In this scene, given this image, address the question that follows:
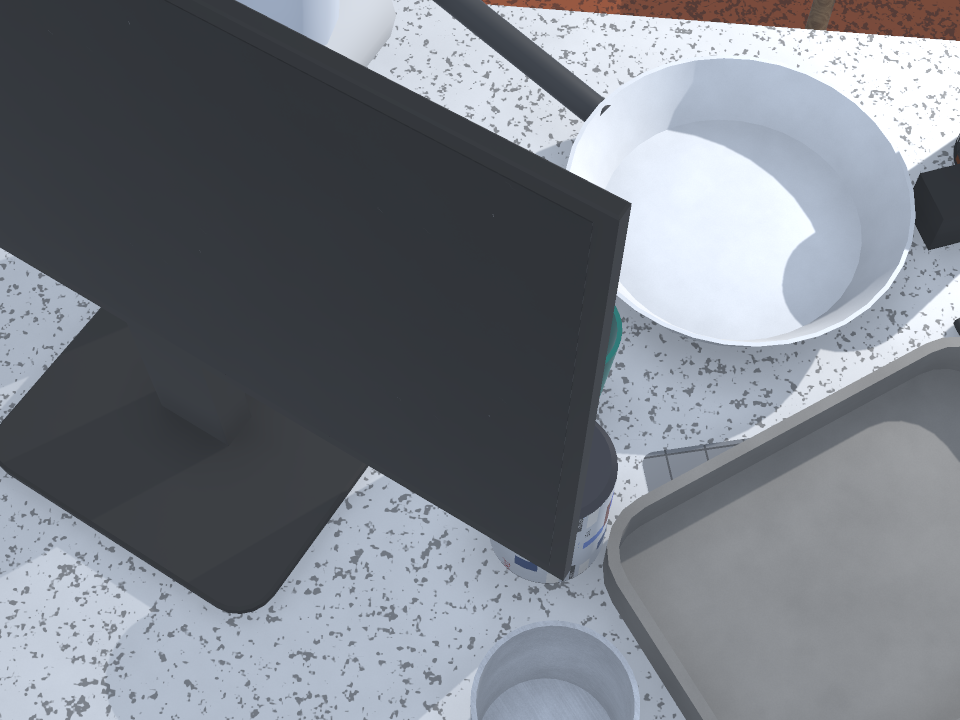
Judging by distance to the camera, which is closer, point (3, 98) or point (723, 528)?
point (3, 98)

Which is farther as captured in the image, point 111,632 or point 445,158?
point 111,632

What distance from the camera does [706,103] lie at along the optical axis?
1088 mm

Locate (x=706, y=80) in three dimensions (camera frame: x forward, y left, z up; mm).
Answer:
(1078, -165, 204)

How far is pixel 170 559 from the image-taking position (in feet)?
3.04

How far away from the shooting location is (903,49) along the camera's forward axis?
113.2 cm

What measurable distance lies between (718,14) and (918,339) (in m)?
1.32

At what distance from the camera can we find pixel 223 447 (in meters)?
0.96

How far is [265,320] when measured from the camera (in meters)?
0.72

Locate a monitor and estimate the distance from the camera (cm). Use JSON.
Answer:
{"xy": [289, 293], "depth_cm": 67.3}

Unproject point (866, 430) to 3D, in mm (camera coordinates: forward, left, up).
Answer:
(978, -255, -47)

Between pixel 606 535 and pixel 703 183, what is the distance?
281 millimetres

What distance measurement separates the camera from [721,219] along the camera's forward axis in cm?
105.4

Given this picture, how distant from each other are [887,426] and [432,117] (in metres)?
0.58

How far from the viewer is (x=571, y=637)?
821 mm

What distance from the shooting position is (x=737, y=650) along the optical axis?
90.8 centimetres

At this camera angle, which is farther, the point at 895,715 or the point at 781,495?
the point at 781,495

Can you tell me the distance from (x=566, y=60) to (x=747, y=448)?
35.6 centimetres
